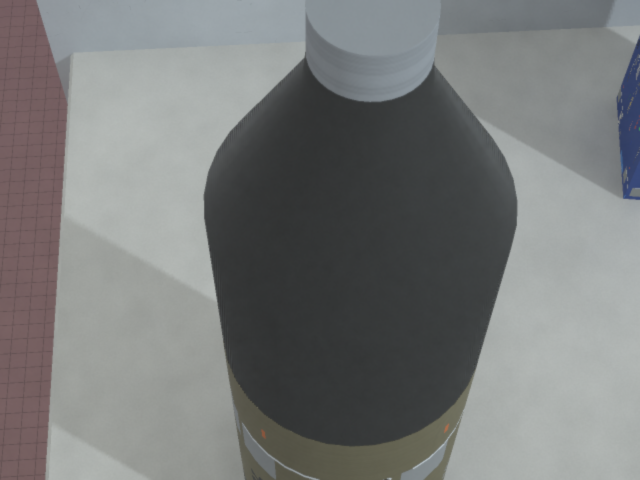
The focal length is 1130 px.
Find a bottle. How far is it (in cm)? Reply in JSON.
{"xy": [357, 252], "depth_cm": 28.1}
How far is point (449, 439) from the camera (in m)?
0.406
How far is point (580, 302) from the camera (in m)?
0.563
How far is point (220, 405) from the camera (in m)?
0.534
